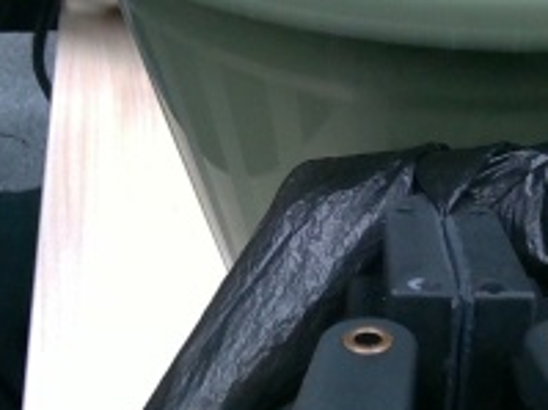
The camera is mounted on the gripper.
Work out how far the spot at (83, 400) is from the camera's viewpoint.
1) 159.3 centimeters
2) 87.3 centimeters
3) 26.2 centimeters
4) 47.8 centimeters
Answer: 3
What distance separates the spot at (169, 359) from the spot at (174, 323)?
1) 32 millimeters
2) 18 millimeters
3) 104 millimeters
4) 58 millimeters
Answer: 2
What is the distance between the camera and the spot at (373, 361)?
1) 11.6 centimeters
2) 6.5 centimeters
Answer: 2
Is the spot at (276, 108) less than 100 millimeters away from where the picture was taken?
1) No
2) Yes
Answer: 1
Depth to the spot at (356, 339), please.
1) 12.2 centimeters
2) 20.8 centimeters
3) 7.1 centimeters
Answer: 3
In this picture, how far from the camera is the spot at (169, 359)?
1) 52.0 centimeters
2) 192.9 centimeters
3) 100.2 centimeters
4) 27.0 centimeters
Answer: 4
